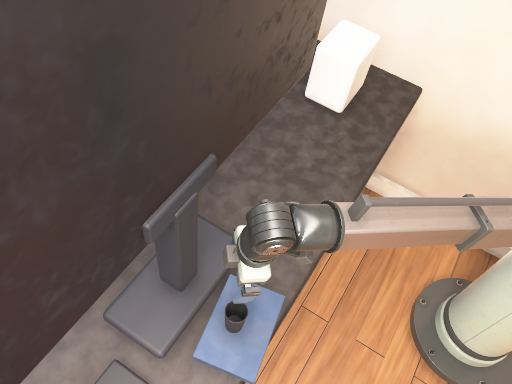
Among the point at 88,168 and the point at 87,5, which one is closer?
the point at 87,5

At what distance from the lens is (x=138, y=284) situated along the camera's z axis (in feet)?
3.52

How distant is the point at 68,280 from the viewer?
1.993ft

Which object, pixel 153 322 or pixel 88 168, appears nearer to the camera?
pixel 88 168

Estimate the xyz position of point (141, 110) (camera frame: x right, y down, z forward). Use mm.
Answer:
(-143, -102, 555)

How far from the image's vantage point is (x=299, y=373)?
5.699 ft

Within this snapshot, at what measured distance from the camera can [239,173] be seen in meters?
1.34

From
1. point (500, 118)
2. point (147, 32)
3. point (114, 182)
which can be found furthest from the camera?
point (500, 118)

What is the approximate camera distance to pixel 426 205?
0.71 m

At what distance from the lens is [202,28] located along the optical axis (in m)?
0.58

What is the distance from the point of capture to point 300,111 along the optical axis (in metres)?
1.53

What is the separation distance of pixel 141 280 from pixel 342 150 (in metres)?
0.75

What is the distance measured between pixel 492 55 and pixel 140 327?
4.809ft

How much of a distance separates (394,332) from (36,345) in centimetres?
158.7

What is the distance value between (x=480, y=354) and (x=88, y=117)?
1772mm

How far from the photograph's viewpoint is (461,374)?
175.8 centimetres

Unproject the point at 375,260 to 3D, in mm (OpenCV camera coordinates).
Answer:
(557, 320, 2071)

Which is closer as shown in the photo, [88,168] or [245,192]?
[88,168]

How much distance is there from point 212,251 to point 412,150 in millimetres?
1267

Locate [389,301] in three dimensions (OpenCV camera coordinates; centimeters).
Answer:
(58.9, 48.3, 195.7)

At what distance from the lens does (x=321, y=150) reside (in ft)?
4.70

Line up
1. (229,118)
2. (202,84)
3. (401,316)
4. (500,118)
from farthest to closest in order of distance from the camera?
(401,316) → (500,118) → (229,118) → (202,84)

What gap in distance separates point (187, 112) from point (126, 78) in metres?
0.17
